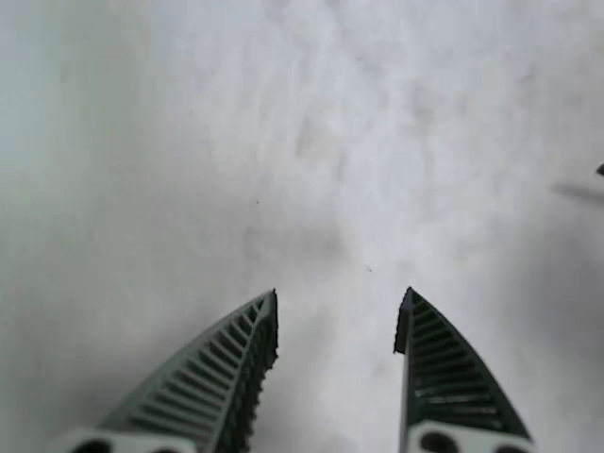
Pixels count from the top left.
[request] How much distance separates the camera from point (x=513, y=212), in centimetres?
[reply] roughly 13.0 centimetres
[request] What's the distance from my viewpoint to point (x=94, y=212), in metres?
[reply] roughly 0.145 metres
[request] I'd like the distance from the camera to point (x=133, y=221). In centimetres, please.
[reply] roughly 14.4 centimetres
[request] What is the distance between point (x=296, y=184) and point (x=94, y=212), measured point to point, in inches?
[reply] roughly 2.7 inches
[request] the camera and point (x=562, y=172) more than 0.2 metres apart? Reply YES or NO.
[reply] NO
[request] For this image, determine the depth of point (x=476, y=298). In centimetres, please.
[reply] roughly 13.4 centimetres
